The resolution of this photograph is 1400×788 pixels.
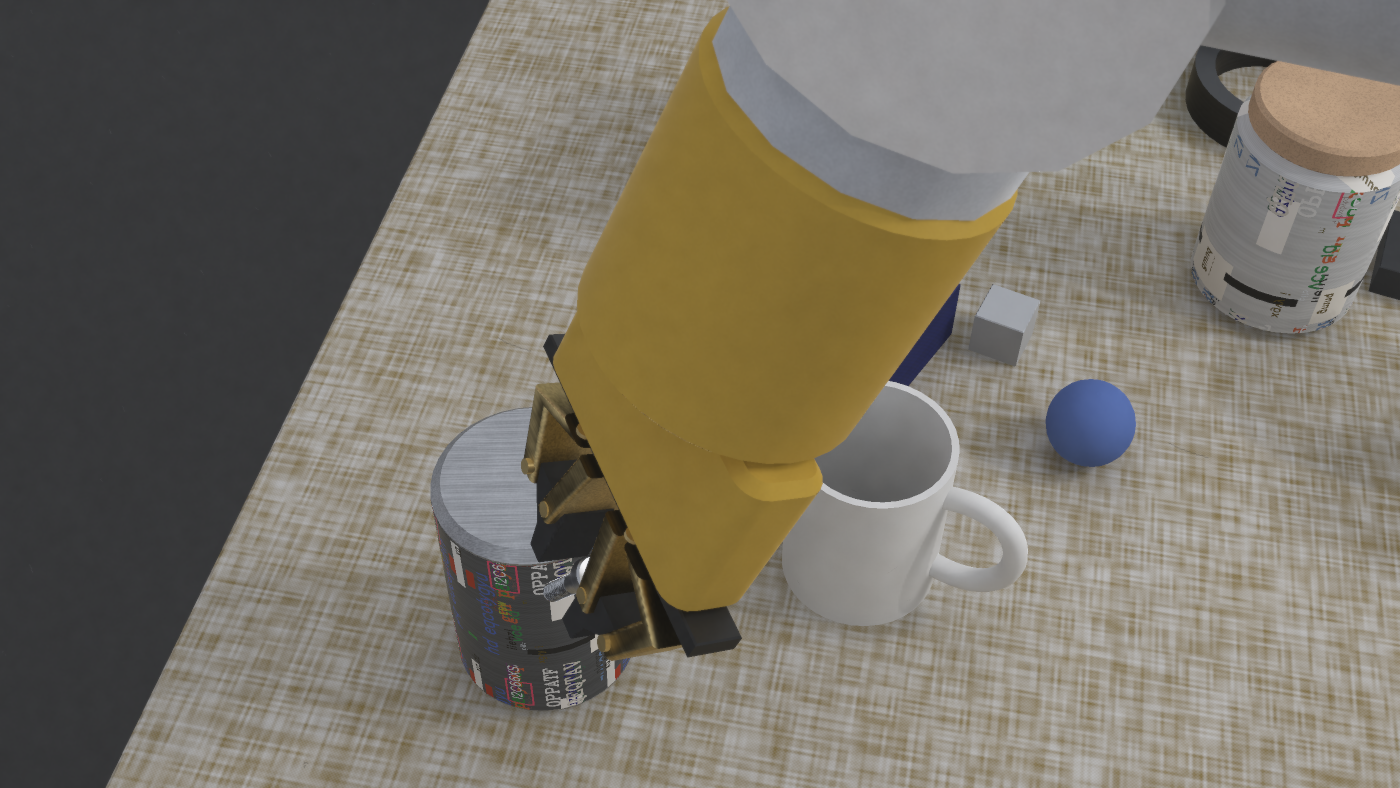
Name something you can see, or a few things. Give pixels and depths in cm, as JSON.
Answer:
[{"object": "ball", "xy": [1090, 423], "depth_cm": 71.4}, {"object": "jar", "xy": [1300, 199], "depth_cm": 73.1}]

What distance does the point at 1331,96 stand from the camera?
73.6 cm

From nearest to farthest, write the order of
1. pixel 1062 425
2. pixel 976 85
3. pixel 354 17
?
pixel 976 85 < pixel 1062 425 < pixel 354 17

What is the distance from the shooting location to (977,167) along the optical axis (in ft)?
0.950

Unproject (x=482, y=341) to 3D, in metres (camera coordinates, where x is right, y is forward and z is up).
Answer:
(-0.106, 0.790, 0.026)

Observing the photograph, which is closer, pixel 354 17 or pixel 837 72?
pixel 837 72

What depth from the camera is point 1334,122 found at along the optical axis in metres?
0.723

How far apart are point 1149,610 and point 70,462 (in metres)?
1.324

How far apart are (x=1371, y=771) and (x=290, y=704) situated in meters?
0.433

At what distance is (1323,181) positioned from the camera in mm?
723

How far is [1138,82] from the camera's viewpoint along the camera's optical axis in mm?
260

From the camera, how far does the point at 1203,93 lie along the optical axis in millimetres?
891

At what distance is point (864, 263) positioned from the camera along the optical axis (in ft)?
1.050

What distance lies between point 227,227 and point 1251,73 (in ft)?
4.399

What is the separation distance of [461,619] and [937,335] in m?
0.279

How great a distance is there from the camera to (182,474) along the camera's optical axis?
1694 millimetres

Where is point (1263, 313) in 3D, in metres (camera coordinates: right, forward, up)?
(0.273, 0.785, 0.039)

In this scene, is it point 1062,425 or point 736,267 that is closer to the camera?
point 736,267
